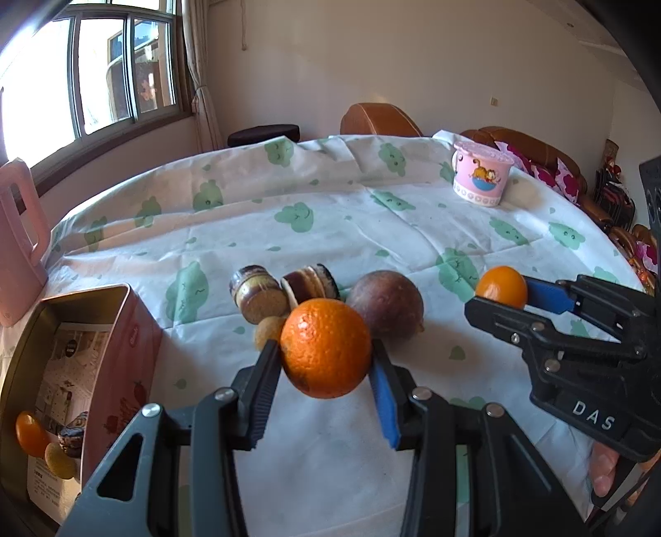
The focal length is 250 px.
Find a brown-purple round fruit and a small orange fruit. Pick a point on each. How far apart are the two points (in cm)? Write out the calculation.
Brown-purple round fruit: pixel (386, 299), depth ≈ 13.3 cm
Small orange fruit: pixel (324, 338), depth ≈ 9.7 cm
Offset in the image plane ≈ 3.6 cm
Depth offset = 13.3 − 9.7 = 3.6 cm
Distance = √(offset in the image plane² + depth offset²) = √(3.6² + 3.6²) = 5.1 cm
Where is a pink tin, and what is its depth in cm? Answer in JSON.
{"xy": [480, 166], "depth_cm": 28.6}
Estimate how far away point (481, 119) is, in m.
1.830
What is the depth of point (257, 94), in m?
1.796
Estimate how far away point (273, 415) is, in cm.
12.5
